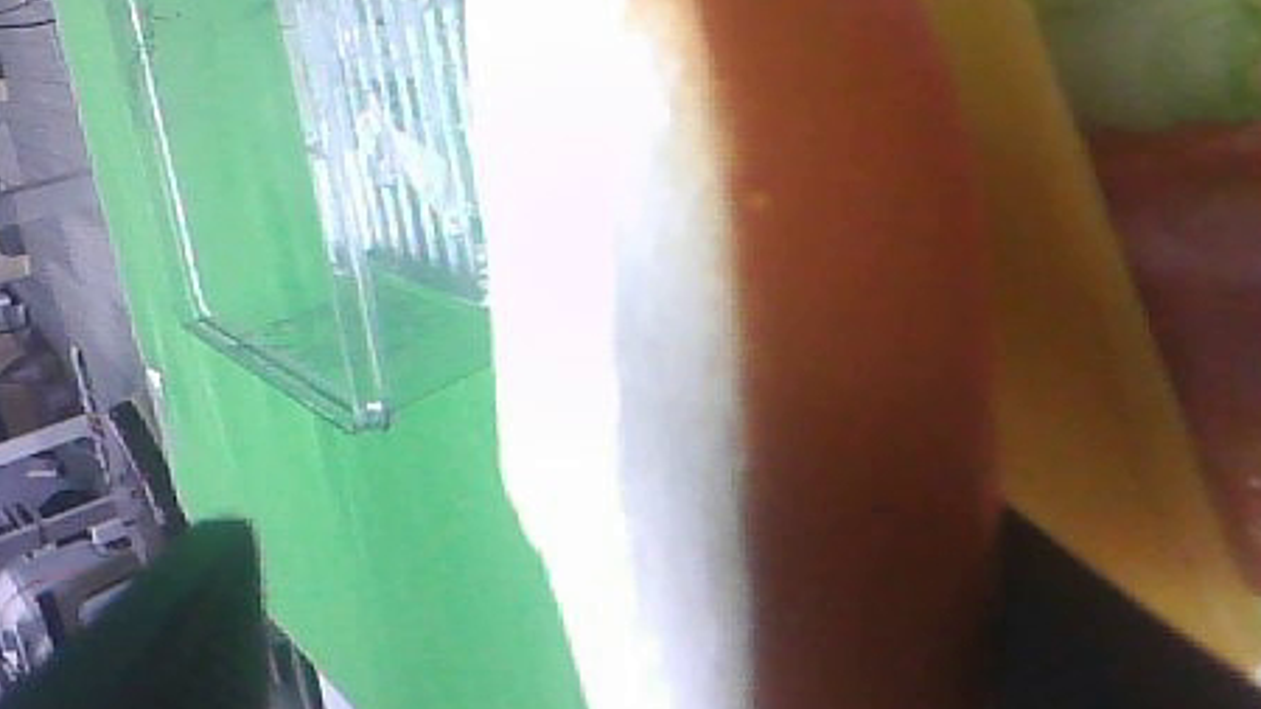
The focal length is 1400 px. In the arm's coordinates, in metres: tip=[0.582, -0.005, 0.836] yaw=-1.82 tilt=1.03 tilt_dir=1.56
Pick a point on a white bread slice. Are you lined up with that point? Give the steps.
White bread slice: pixel (729, 163)
Where the gripper would land, going straight down: (1009, 390)
Error right in the image ≈ 0.006 m, ignoring height (the point only appears left of the landing spot because of the viewpoint)
Error up in the image ≈ 0.043 m
Image right, in the arm's axes = (cos(yaw), sin(yaw)) = (cos(-1.82), sin(-1.82)) = (-0.247, -0.969)
Image up, in the arm's axes = (-sin(yaw), cos(yaw)) = (0.969, -0.247)
Move = error right × image right + error up × image up = 0.006 × (-0.247, -0.969) + 0.043 × (0.969, -0.247) = (0.040, -0.016) m
Goal = tip + move = (0.582, -0.005) + (0.040, -0.016) = (0.622, -0.021) m
Distance to move = √(0.040² + (-0.016)²) = 0.043 m
Lined up (within 0.02 m)? 0.043 ≥ 0.02, so no
